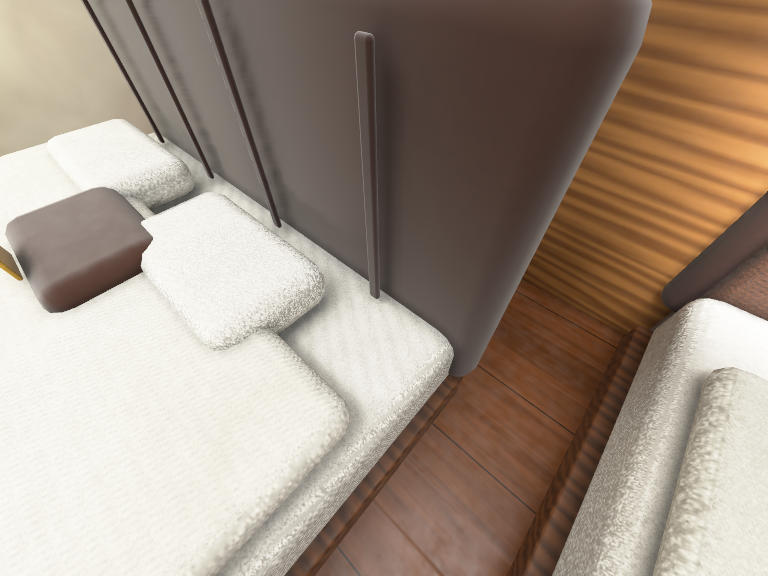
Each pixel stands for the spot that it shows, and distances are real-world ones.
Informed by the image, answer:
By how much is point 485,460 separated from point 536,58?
1.008 meters

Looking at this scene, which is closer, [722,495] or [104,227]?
[722,495]

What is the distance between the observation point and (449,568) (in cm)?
79.9

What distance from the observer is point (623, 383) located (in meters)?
0.944

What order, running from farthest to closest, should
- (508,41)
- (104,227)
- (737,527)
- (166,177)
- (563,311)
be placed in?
(563,311) > (166,177) > (104,227) > (737,527) > (508,41)

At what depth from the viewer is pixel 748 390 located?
59.6cm

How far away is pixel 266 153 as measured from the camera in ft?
2.703

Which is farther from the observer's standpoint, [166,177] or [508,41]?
[166,177]

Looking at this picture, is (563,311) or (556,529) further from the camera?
(563,311)

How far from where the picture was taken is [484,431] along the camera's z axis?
100.9 cm

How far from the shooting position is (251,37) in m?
0.592

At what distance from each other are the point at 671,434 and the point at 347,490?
2.212 feet

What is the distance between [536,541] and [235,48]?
126.9 cm

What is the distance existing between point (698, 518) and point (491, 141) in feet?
2.135

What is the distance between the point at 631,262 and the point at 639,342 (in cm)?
26.9

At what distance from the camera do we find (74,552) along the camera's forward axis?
1.391 ft

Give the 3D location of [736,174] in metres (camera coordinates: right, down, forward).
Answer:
(0.875, -0.282, 0.772)

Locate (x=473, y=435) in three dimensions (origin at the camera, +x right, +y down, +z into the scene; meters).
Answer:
(0.288, 0.475, 1.001)

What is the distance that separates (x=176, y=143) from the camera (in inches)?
52.29

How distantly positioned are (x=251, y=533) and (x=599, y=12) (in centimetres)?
75.0

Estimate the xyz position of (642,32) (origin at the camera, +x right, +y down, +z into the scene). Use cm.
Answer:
(24.3, -24.0, 29.2)

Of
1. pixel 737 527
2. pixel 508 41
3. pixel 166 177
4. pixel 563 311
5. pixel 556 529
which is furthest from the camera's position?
pixel 563 311

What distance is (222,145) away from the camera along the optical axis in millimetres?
997
